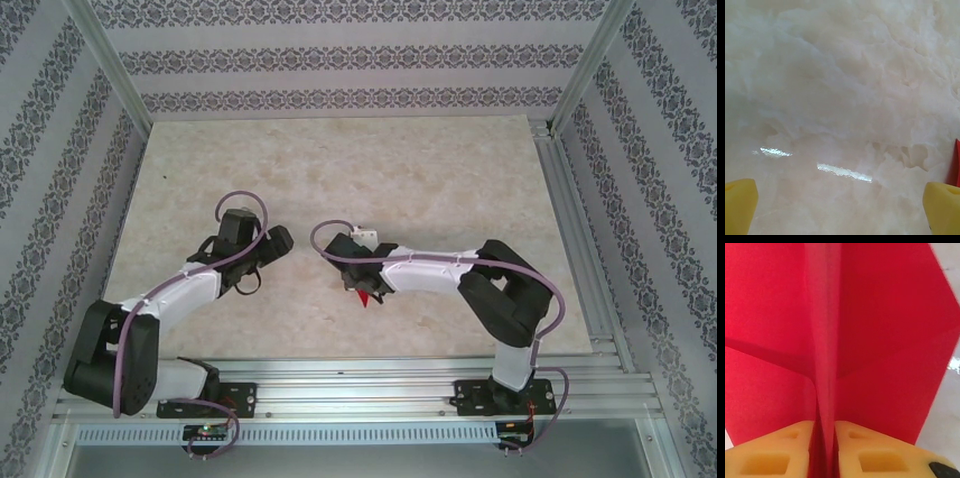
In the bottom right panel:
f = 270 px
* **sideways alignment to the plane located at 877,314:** right 2.0 cm
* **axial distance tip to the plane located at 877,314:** 2.6 cm
